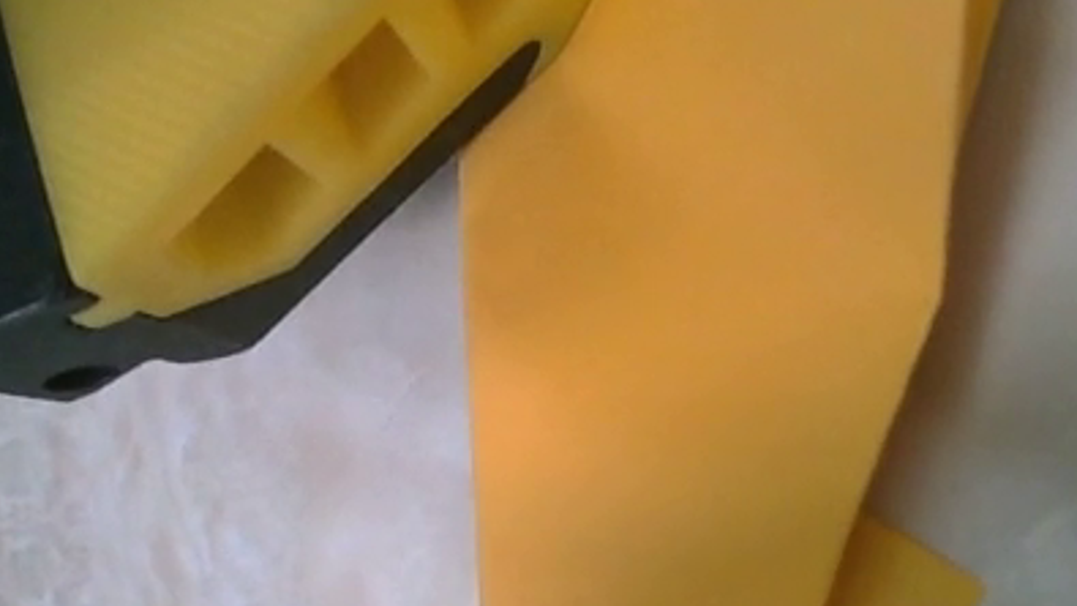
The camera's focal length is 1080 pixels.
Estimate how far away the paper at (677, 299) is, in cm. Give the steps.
Real size ≈ 3.0 cm
Edges: (464, 221), (905, 382)
Size in the image = √((905 − 464)² + (382 − 221)²) = 469 px
Distance = focal length × real size ÷ size in the image = 1080 × 3.0 ÷ 469 = 6.9 cm
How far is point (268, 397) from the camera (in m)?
0.137
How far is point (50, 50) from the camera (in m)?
0.062
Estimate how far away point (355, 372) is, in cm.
11.8
